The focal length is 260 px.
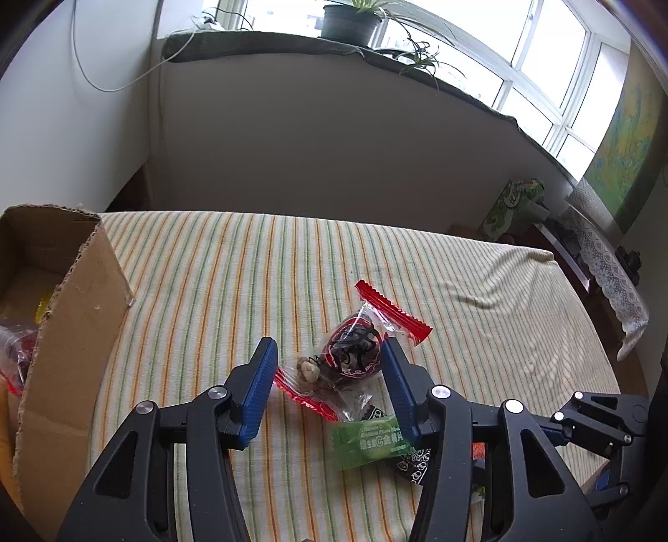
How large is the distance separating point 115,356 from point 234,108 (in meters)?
0.561

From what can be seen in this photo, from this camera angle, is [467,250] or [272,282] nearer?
[272,282]

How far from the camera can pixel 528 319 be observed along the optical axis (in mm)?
218

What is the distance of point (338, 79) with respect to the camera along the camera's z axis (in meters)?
0.441

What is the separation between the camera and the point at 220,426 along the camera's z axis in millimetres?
64

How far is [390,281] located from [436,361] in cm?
7.3

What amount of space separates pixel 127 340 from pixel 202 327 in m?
0.052

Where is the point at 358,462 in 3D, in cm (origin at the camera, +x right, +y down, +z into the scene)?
(1.4, 8.9, 9.9)

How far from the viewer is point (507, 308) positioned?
0.218 metres

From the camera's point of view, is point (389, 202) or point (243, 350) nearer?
point (243, 350)

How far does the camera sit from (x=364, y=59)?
405 millimetres

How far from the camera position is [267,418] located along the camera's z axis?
0.115m

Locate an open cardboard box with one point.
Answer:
(79,292)

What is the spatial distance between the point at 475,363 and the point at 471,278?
98 mm

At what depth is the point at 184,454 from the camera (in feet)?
0.292

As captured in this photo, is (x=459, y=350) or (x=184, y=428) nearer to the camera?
(x=184, y=428)

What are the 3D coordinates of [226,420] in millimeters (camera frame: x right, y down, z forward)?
(-32, 45, 67)

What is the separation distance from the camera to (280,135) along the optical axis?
0.531 metres
